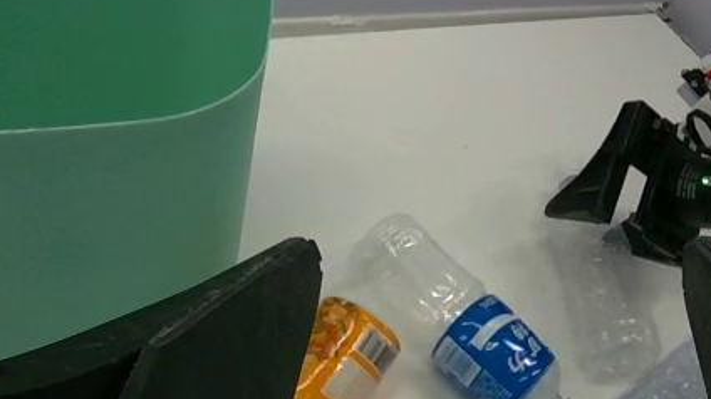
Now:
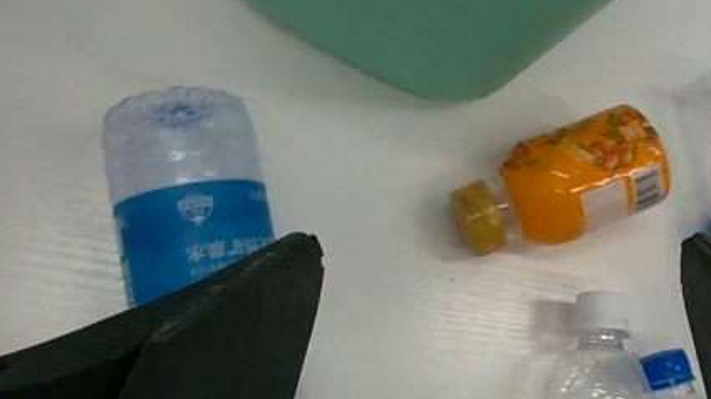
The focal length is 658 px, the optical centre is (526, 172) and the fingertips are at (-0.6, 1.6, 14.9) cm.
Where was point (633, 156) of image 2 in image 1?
[345, 333]
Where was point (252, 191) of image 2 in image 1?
out of view
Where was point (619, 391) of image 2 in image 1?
out of view
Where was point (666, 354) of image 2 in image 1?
out of view
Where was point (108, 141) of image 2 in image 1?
out of view
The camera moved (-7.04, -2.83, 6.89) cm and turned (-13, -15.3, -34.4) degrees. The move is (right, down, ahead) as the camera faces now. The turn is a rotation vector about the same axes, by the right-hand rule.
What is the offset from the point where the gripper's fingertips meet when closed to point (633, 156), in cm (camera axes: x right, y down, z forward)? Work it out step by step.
Match in image 1: (345, 333)
Lens distortion: small
Without the rotation = (345, 333) rotated by (13, 15.3, 34.4) degrees = (504, 112)
Shift in x = 504 − 633 = -129 px
Pixels from centre = 504 − 526 = -22 px
Depth = (focal length × move right − pixels from centre × move ahead) / shift = (658 × (-7.04) − (-22) × 6.89) / (-129) = (-4632.32 − (-151.58)) / (-129) = -4480.74 / (-129) = 34.7 cm
Right of the camera = (x − centre x) × depth / focal length = (633 − 526) × 34.7 / 658 = 5.6 cm
Down from the camera = (y − centre y) × depth / focal length = (156 − 172) × 34.7 / 658 = -0.8 cm
Offset = (right, down, depth) − fingertips = (5.6, -0.8, 34.7) − (-0.6, 1.6, 14.9) = (6.2, -2.4, 19.8) cm
If I closed now, would that point be between the fingertips? no
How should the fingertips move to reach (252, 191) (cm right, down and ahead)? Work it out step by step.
Match in image 1: out of view, so can't triangulate
Depth by eye ≈ 28.2 cm
Right of the camera = (x − centre x) × depth / focal length = (252 − 526) × 28.2 / 658 = -11.7 cm
Down from the camera = (y − centre y) × depth / focal length = (191 − 172) × 28.2 / 658 = 0.8 cm
Offset = (right, down, depth) − fingertips = (-11.7, 0.8, 28.2) − (-0.6, 1.6, 14.9) = (-11.1, -0.8, 13.3) cm
If I closed now, would that point be between the fingertips? no
